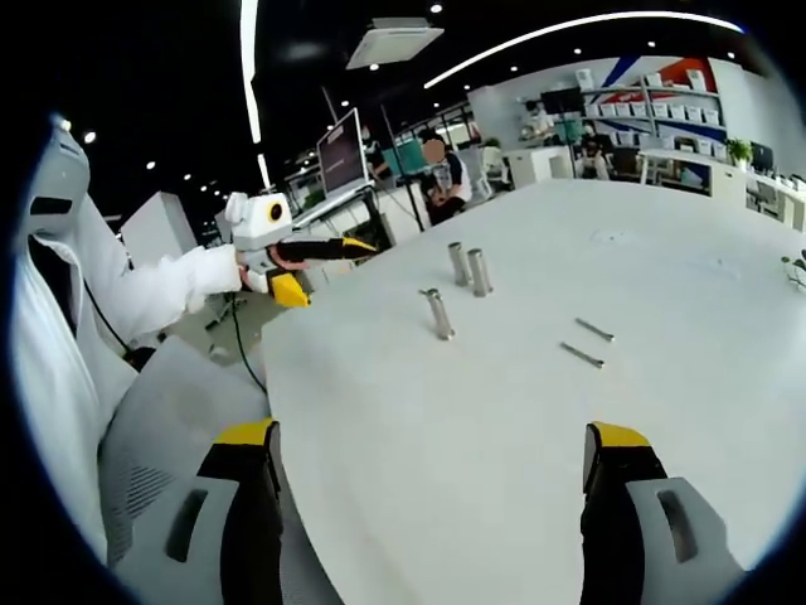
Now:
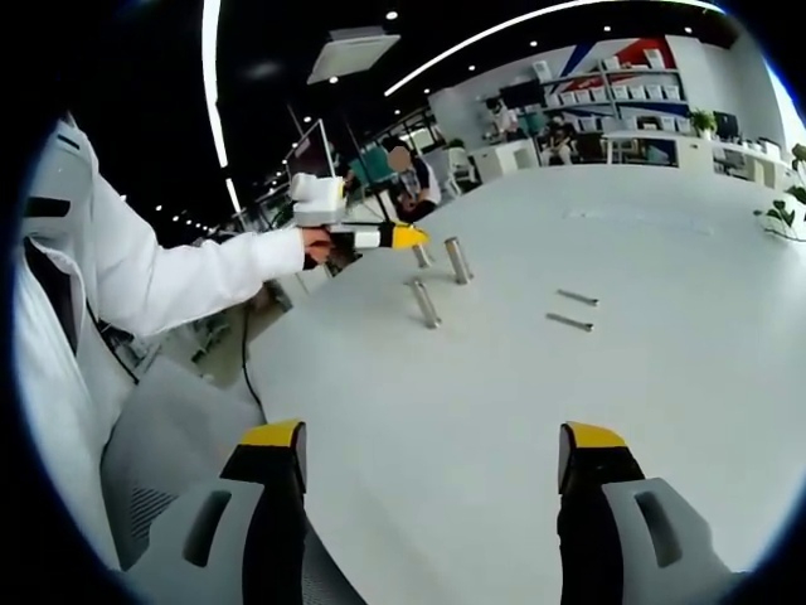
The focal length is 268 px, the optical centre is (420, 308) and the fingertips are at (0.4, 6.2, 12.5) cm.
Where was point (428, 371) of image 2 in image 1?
[434, 385]
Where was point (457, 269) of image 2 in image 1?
[477, 281]
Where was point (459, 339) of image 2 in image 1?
[470, 355]
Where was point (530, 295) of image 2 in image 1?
[546, 320]
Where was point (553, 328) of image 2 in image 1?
[565, 359]
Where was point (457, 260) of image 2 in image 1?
[478, 272]
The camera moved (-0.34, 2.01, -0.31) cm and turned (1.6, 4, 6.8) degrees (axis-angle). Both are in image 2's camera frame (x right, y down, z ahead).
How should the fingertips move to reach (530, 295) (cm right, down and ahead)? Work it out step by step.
Match in image 1: (546, 320)
Lens distortion: small
Corrected for the turn = (546, 320) rotated by (-1.6, -4, -6.8) degrees = (525, 314)
Disparity in y = 314 − 295 = 19 px
Pixels from centre = 314 − 308 = 6 px
Depth = (focal length × move down − pixels from centre × move ahead) ÷ disparity = (268 × 2.01 − 6 × (-0.31)) ÷ 19 = (538.68 − (-1.86)) ÷ 19 = 540.54 ÷ 19 = 28.4 cm
Right of the camera ≈ 12.4 cm
Down from the camera ≈ -1.4 cm
Offset = (right, down, depth) − fingertips = (12.4, -1.4, 28.4) − (0.4, 6.2, 12.5) = (12.0, -7.6, 15.9) cm
Between the fingers? no
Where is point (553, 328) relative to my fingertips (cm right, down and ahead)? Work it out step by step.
Match in image 1: (565, 359)
Lens distortion: too large to triangulate
Depth ≈ 23.7 cm
Right of the camera ≈ 12.9 cm
Down from the camera ≈ 1.9 cm
Offset = (right, down, depth) − fingertips = (12.9, 1.9, 23.7) − (0.4, 6.2, 12.5) = (12.5, -4.3, 11.2) cm
Between the fingers? no
